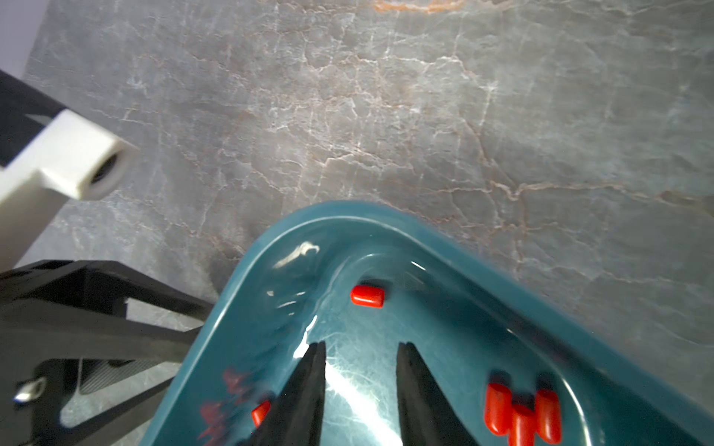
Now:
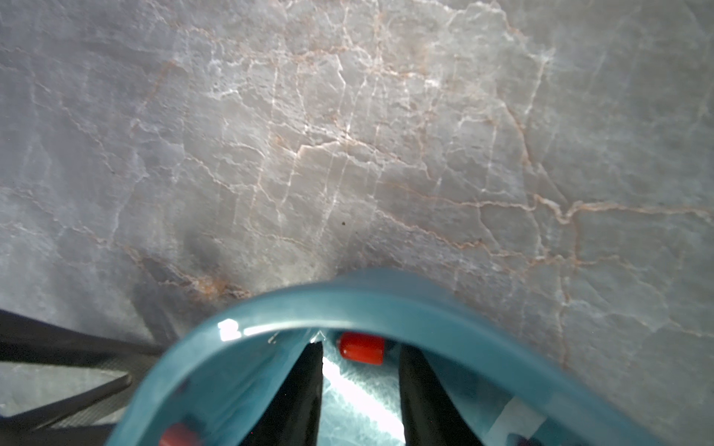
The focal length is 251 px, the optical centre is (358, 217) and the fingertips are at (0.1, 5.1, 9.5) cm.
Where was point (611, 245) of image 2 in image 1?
[551, 214]
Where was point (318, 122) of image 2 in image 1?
[339, 141]
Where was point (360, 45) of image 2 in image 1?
[366, 90]
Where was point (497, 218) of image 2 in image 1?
[464, 200]
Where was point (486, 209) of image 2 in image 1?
[456, 193]
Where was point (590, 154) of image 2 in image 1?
[529, 150]
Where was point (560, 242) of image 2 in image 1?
[512, 214]
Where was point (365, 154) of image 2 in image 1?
[370, 161]
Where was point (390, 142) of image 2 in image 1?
[387, 151]
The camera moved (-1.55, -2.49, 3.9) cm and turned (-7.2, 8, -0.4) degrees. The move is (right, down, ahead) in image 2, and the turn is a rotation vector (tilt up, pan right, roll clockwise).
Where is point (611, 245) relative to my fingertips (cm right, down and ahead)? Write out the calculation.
Same point in image 1: (551, 214)
Lens distortion: small
Corrected for the turn = (551, 214) rotated by (7.2, -8, 0.4) degrees = (502, 185)
Parallax in x = 502 - 611 = -109 px
Pixels from centre = 502 - 358 = 144 px
Depth = (focal length · move right - pixels from centre · move ahead) / parallax = (251 · (-1.55) - 144 · 3.9) / (-109) = (-389.05 - 561.6) / (-109) = -950.65 / (-109) = 8.7 cm
Right of the camera = (x - centre x) · depth / focal length = (611 - 358) · 8.7 / 251 = 8.8 cm
Down from the camera = (y - centre y) · depth / focal length = (245 - 217) · 8.7 / 251 = 1.0 cm
Offset = (right, down, depth) - fingertips = (8.8, 1.0, 8.7) - (0.1, 5.1, 9.5) = (8.7, -4.1, -0.8) cm
Would closing now pinch that exact spot? no
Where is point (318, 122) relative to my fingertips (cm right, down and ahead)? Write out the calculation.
Same point in image 1: (339, 141)
Lens distortion: small, but non-square pixels can throw off triangulation
Estimated depth ≈ 10.5 cm
Right of the camera ≈ -1.7 cm
Down from the camera ≈ -3.7 cm
Offset = (right, down, depth) - fingertips = (-1.7, -3.7, 10.5) - (0.1, 5.1, 9.5) = (-1.8, -8.8, 1.0) cm
Would closing now pinch that exact spot? no
